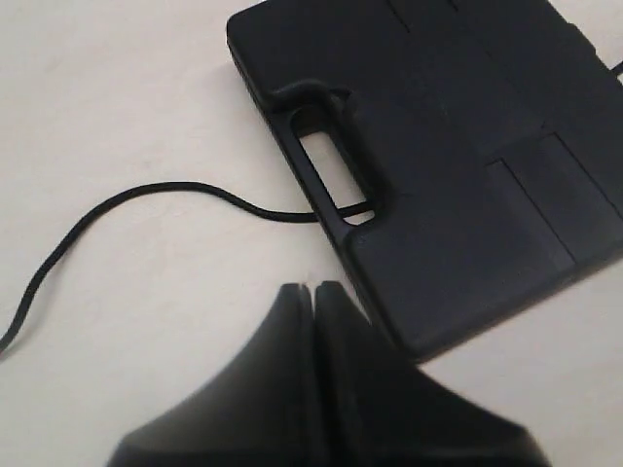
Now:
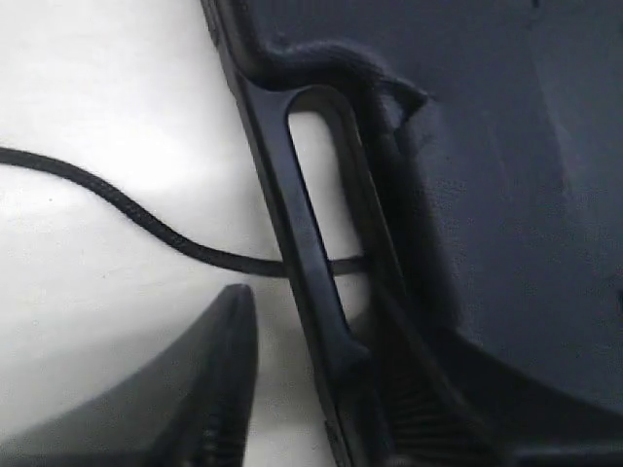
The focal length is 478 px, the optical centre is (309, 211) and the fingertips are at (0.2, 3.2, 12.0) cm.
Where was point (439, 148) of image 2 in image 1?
[362, 110]
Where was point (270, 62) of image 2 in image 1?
[273, 100]
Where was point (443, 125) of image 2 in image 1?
[362, 99]
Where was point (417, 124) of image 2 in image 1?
[349, 103]
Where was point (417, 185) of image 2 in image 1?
[356, 131]
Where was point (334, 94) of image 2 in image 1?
[313, 108]
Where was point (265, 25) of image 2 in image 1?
[265, 80]
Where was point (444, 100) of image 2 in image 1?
[360, 88]
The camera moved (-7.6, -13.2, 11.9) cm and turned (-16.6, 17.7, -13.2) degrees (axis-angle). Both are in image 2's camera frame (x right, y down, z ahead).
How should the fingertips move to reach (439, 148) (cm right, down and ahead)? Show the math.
In image 1: (362, 110)
Lens distortion: small
Corrected for the turn = (362, 110) rotated by (16.6, -17.7, 13.2) degrees = (253, -51)
Parallax in y = -51 - 148 = -199 px
Pixels from centre = -51 - 211 = -262 px
Depth = (focal length * move down - pixels from centre * move ahead) / parallax = (478 * (-13.2) - (-262) * 11.9) / (-199) = (-6309.6 - (-3117.8)) / (-199) = -3191.8 / (-199) = 16.0 cm
Right of the camera = (x - centre x) * depth / focal length = (439 - 309) * 16.0 / 478 = 4.4 cm
Down from the camera = (y - centre y) * depth / focal length = (148 - 211) * 16.0 / 478 = -2.1 cm
From the fingertips = (right, down, depth) - fingertips = (4.4, -2.1, 16.0) - (0.2, 3.2, 12.0) = (4.2, -5.3, 4.0) cm
Would closing now pinch that exact spot? no
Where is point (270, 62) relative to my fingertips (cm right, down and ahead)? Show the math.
In image 1: (273, 100)
Lens distortion: small
Corrected for the turn = (273, 100) rotated by (16.6, -17.7, 13.2) degrees = (152, -102)
Parallax in y = -102 - 62 = -164 px
Pixels from centre = -102 - 211 = -313 px
Depth = (focal length * move down - pixels from centre * move ahead) / parallax = (478 * (-13.2) - (-313) * 11.9) / (-164) = (-6309.6 - (-3724.7)) / (-164) = -2584.9 / (-164) = 15.8 cm
Right of the camera = (x - centre x) * depth / focal length = (270 - 309) * 15.8 / 478 = -1.3 cm
Down from the camera = (y - centre y) * depth / focal length = (62 - 211) * 15.8 / 478 = -4.9 cm
From the fingertips = (right, down, depth) - fingertips = (-1.3, -4.9, 15.8) - (0.2, 3.2, 12.0) = (-1.5, -8.1, 3.8) cm
Would closing now pinch that exact spot? no
